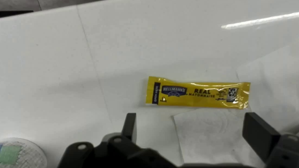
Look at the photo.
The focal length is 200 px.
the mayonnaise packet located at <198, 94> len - 10.9 cm
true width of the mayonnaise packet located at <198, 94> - 2.6 cm
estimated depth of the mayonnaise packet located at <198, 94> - 20.4 cm
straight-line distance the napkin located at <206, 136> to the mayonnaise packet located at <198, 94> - 6.0 cm
